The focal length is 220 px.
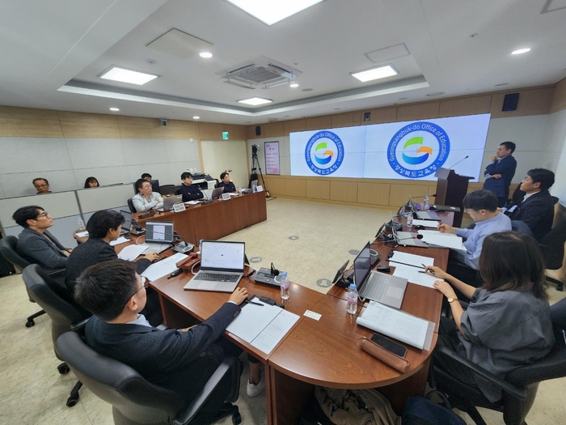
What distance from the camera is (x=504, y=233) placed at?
115cm

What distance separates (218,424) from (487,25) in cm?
378

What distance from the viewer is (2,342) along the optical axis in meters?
2.17

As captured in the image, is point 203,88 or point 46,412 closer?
point 46,412

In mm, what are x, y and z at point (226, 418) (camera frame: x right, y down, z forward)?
(-378, 1388, 1477)

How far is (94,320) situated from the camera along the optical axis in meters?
1.01

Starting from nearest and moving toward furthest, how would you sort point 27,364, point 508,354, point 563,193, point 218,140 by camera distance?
point 508,354 → point 27,364 → point 563,193 → point 218,140

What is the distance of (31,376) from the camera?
6.01 feet

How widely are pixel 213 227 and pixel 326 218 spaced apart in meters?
2.76

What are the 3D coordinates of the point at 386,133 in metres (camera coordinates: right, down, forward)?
(2.72, -2.07, 5.73)

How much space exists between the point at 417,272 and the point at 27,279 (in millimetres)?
2753

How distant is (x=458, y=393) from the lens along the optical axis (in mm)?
1191

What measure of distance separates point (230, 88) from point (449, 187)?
4.13 metres

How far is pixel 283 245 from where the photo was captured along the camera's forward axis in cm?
401

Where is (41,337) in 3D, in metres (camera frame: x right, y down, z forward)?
(-2.45, 1.27, 2.23)

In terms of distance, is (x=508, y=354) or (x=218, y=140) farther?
(x=218, y=140)

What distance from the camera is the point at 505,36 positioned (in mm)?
2104

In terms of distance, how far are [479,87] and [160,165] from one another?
7.33 m

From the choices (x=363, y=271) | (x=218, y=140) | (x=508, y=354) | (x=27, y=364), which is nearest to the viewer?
(x=508, y=354)

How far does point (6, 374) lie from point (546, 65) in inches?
270

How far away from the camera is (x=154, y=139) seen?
19.1ft

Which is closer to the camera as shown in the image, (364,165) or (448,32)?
(448,32)

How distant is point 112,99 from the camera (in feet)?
12.3
